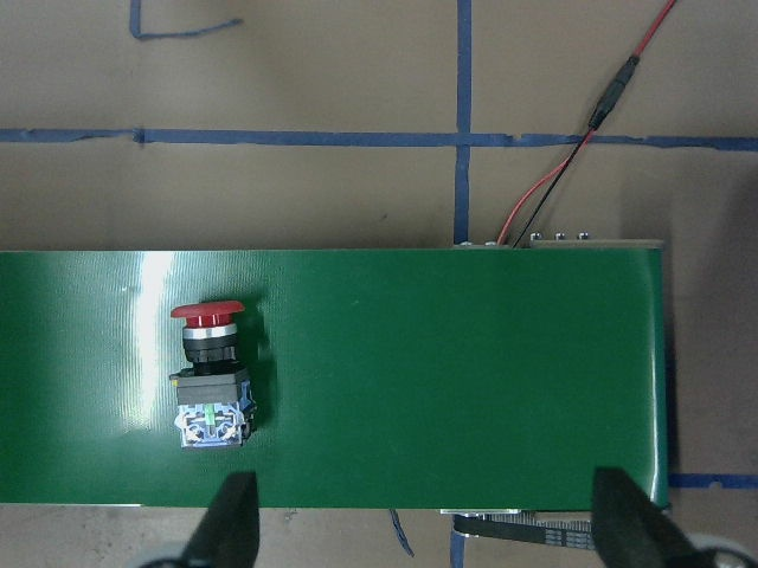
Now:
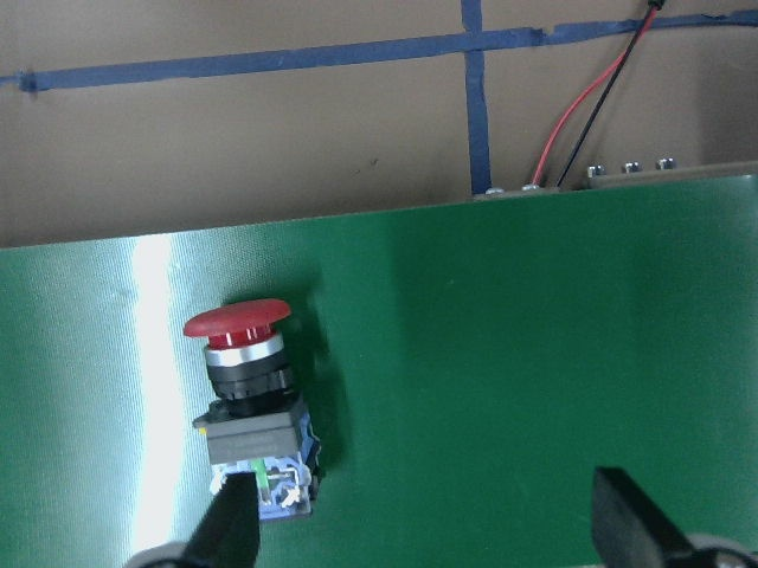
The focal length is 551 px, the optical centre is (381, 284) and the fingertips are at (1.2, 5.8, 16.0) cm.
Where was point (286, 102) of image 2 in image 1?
[325, 168]
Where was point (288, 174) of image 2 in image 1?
[319, 218]
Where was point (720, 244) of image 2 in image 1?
[616, 294]
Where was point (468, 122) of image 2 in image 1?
[455, 195]
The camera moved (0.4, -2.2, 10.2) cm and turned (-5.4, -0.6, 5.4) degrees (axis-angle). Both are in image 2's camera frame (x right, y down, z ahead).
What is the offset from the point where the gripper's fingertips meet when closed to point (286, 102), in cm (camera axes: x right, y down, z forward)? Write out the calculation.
Same point in image 1: (325, 168)
Lens distortion: small
Without the rotation = (325, 168) rotated by (5.4, 0.6, -5.4) degrees = (316, 118)
Shift in x = 316 − 286 = 30 px
Pixels from centre = 316 − 381 = -65 px
Depth = (focal length × move right − pixels from centre × move ahead) / shift = (551 × 0.4 − (-65) × 10.2) / 30 = (220.4 − (-663)) / 30 = 883.4 / 30 = 29.4 cm
Right of the camera = (x − centre x) × depth / focal length = (286 − 381) × 29.4 / 551 = -5.1 cm
Down from the camera = (y − centre y) × depth / focal length = (102 − 284) × 29.4 / 551 = -9.7 cm
Offset = (right, down, depth) − fingertips = (-5.1, -9.7, 29.4) − (1.2, 5.8, 16.0) = (-6.3, -15.5, 13.4) cm
Would closing now pinch that exact spot? no
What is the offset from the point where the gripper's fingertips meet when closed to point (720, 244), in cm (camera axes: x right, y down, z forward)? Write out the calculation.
Same point in image 1: (616, 294)
Lens distortion: small
Without the rotation = (616, 294) rotated by (5.4, 0.6, -5.4) degrees = (621, 219)
Shift in x = 621 − 720 = -99 px
Pixels from centre = 621 − 381 = 240 px
Depth = (focal length × move right − pixels from centre × move ahead) / shift = (551 × 0.4 − 240 × 10.2) / (-99) = (220.4 − 2448) / (-99) = -2227.6 / (-99) = 22.5 cm
Right of the camera = (x − centre x) × depth / focal length = (720 − 381) × 22.5 / 551 = 13.8 cm
Down from the camera = (y − centre y) × depth / focal length = (244 − 284) × 22.5 / 551 = -1.6 cm
Offset = (right, down, depth) − fingertips = (13.8, -1.6, 22.5) − (1.2, 5.8, 16.0) = (12.6, -7.4, 6.5) cm
Would closing now pinch that exact spot? no
